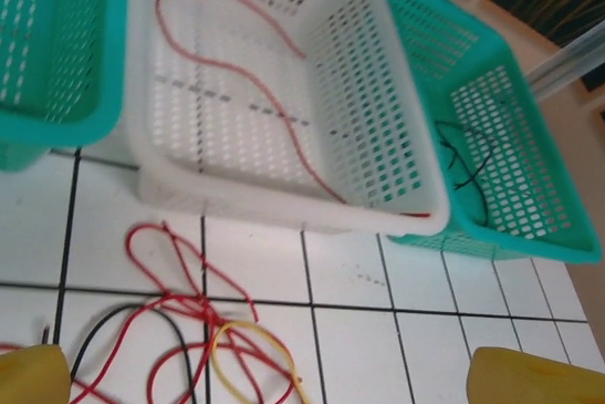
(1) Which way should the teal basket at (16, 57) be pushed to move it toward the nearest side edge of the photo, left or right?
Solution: left
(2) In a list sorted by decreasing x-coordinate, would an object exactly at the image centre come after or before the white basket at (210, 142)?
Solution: before
